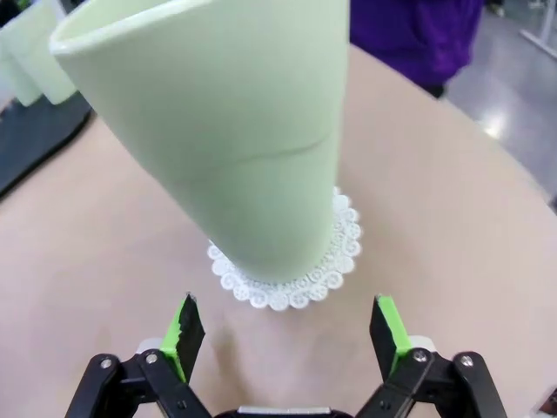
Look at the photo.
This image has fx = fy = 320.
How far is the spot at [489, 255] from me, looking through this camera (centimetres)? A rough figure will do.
16 cm
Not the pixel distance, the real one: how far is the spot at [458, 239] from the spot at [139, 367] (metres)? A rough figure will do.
0.18 m
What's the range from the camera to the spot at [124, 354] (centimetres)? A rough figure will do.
17 cm
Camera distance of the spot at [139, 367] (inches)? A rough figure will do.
4 in
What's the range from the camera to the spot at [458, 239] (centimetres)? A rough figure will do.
17 cm
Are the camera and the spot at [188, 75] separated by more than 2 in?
yes
